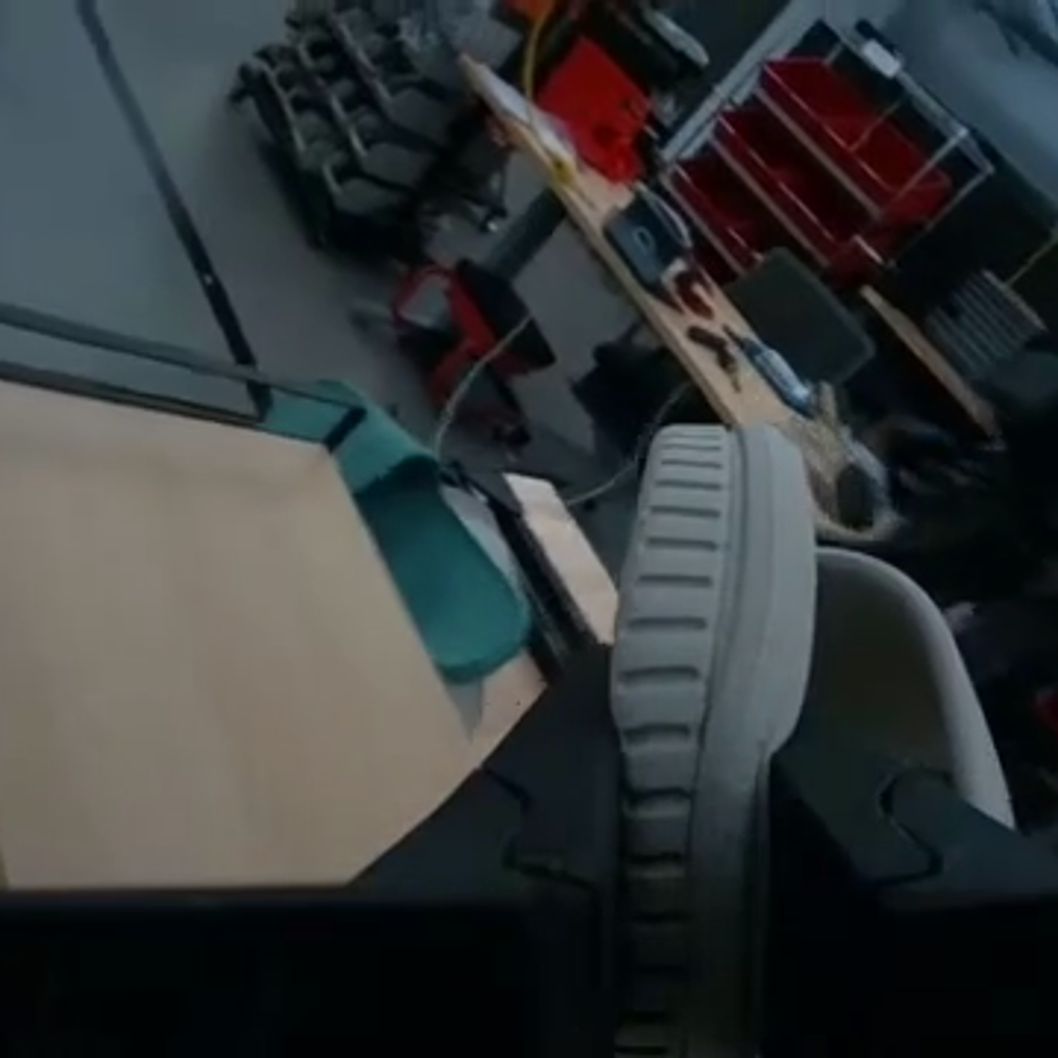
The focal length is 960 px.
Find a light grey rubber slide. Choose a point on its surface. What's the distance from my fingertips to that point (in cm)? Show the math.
Where the fingertips would meet: pixel (662, 704), depth ≈ 11.0 cm
Light grey rubber slide: pixel (715, 633), depth ≈ 8.8 cm
Forward = object depth - fingertip depth = 8.8 - 11.0 = -2.2 cm
Right of the fingertips ≈ 0.3 cm
Down from the fingertips ≈ -1.0 cm
Distance = √(forward² + right² + down²) = √((-2.2)² + 0.3² + (-1.0)²) = 2.4 cm
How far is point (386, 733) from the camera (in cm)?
39.5
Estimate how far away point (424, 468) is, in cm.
64.4
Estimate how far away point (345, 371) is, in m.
2.774
